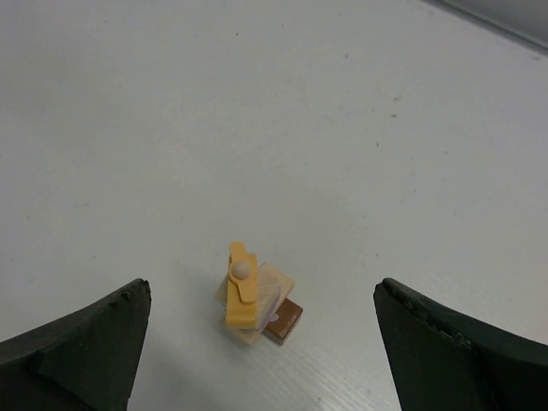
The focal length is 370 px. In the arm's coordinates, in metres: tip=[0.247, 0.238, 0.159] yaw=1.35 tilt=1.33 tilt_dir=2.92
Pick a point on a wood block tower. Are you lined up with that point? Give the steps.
Wood block tower: at (251, 300)
Where the gripper would land if lowered straight down: (269, 357)
Offset right in the picture ≈ -0.006 m
Offset up in the picture ≈ 0.006 m
Picture right, in the arm's axes = (cos(yaw), sin(yaw)) = (cos(1.35), sin(1.35)) = (0.219, 0.976)
Picture up, in the arm's axes = (-sin(yaw), cos(yaw)) = (-0.976, 0.219)
Move = offset right × picture right + offset up × picture up = -0.006 × (0.219, 0.976) + 0.006 × (-0.976, 0.219) = (-0.007, -0.005) m
New position = tip + move = (0.247, 0.238) + (-0.007, -0.005) = (0.240, 0.233) m
Length of the move = √((-0.007)² + (-0.005)²) = 0.009 m
Lined up (within 0.02 m)? 0.009 < 0.02, so yes
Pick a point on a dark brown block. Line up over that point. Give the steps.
Dark brown block: at (284, 319)
Where the gripper would land if lowered straight down: (269, 357)
Offset right in the picture ≈ 0.012 m
Offset up in the picture ≈ 0.023 m
Picture right, in the arm's axes = (cos(yaw), sin(yaw)) = (cos(1.35), sin(1.35)) = (0.219, 0.976)
Picture up, in the arm's axes = (-sin(yaw), cos(yaw)) = (-0.976, 0.219)
Move = offset right × picture right + offset up × picture up = 0.012 × (0.219, 0.976) + 0.023 × (-0.976, 0.219) = (-0.020, 0.017) m
New position = tip + move = (0.247, 0.238) + (-0.020, 0.017) = (0.227, 0.255) m
Length of the move = √((-0.020)² + 0.017²) = 0.026 m
Lined up already (within 0.02 m)? 0.026 ≥ 0.02, so no
